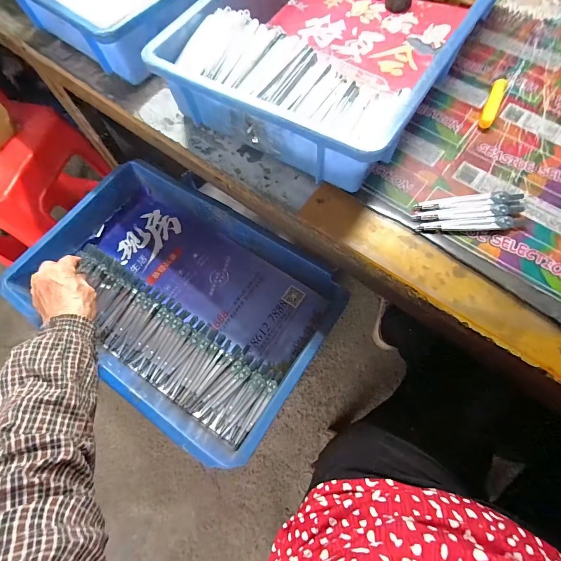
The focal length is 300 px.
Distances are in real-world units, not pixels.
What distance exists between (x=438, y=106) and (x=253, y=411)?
46.4cm

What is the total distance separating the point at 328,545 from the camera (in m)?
0.283

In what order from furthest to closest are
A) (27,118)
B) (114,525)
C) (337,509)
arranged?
1. (114,525)
2. (27,118)
3. (337,509)

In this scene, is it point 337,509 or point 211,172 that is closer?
point 337,509

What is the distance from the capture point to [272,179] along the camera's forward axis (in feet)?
1.209

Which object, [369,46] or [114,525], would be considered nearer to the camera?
[369,46]

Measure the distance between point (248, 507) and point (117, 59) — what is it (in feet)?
3.113

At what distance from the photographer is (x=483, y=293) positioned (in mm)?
300

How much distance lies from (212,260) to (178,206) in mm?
116

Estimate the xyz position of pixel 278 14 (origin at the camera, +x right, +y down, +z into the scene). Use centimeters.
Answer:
(-0.4, -39.9, 47.6)

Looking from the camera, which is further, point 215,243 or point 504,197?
point 215,243

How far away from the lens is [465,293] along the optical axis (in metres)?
0.302

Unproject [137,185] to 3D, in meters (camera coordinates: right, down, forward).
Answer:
(-0.256, -0.167, 0.542)

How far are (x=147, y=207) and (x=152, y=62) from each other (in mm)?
269

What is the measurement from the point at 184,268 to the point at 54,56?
379mm

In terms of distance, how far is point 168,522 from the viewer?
755 mm

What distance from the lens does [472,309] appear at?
292 millimetres

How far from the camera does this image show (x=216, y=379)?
0.426 meters

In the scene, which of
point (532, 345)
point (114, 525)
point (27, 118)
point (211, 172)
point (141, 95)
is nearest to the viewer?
point (532, 345)

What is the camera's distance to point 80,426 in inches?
11.55

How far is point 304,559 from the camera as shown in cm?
28.0

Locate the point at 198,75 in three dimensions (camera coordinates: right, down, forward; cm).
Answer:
(-9.0, -22.3, 34.1)

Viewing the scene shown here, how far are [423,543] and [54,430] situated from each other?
336 millimetres
